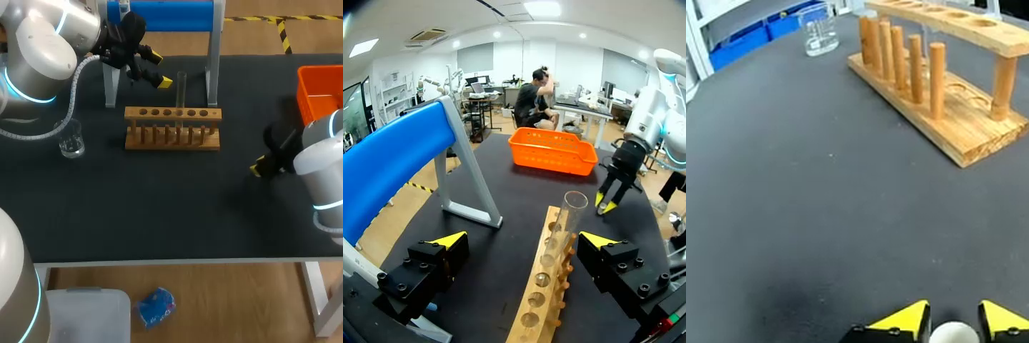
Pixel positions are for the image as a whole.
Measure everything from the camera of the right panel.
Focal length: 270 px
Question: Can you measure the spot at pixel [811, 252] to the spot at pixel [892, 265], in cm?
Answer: Roughly 5 cm.

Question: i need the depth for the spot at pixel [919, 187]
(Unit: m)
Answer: It's about 0.17 m away.

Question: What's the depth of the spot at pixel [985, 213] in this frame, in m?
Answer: Depth: 0.14 m.

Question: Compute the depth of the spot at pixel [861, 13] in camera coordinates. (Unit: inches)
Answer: Roughly 23 in from the viewpoint.

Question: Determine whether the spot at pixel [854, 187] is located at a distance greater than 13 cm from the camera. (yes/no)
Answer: yes

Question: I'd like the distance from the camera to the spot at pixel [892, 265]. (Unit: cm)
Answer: It's roughly 14 cm from the lens.

